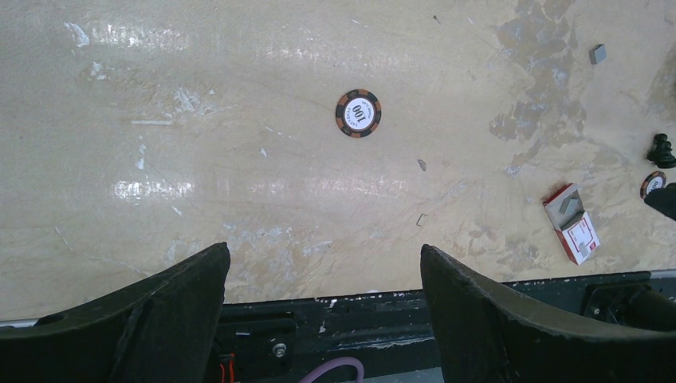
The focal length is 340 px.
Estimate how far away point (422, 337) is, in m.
0.398
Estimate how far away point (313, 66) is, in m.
0.265
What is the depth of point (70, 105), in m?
0.226
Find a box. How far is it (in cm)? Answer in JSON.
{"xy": [569, 215], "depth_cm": 40.6}
